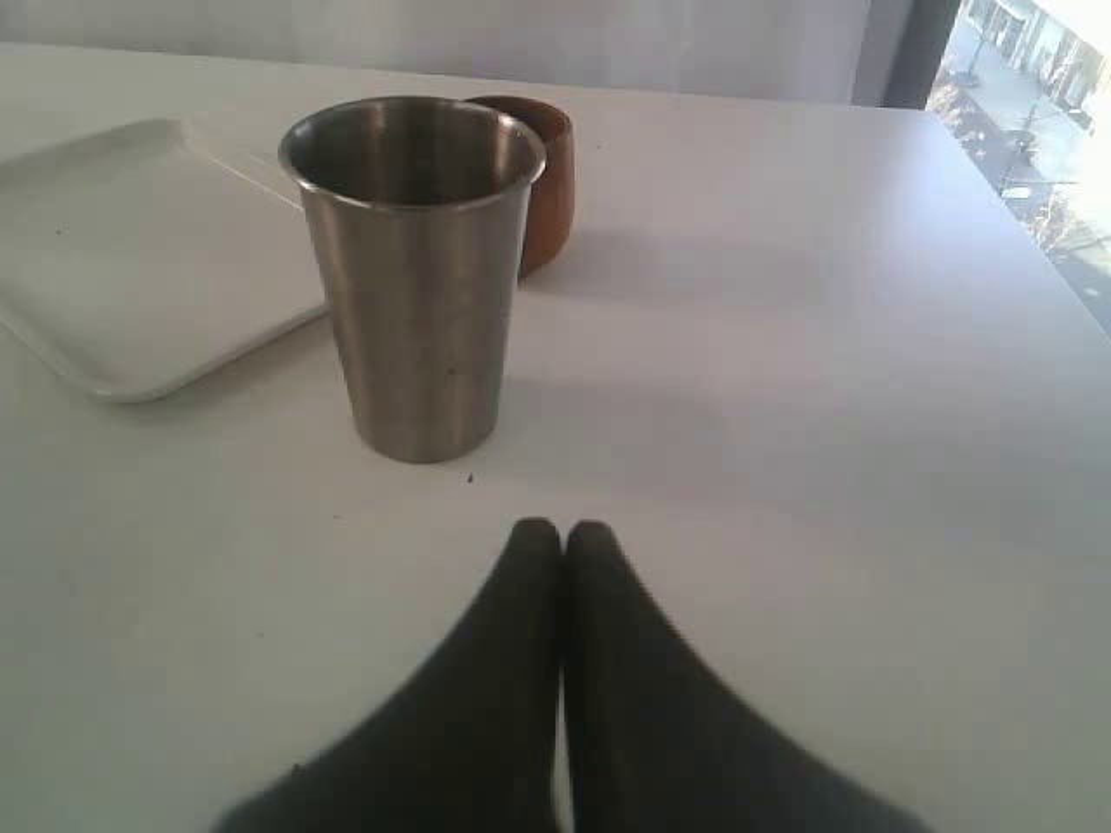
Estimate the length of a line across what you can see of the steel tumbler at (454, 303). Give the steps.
Real span ≈ 13.6 cm
Edges: (396, 97), (491, 431)
Span in pixels = √((491 - 396)² + (431 - 97)²) = 347 px
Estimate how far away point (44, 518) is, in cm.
31.5
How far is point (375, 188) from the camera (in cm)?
33.1
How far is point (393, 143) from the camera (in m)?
0.328
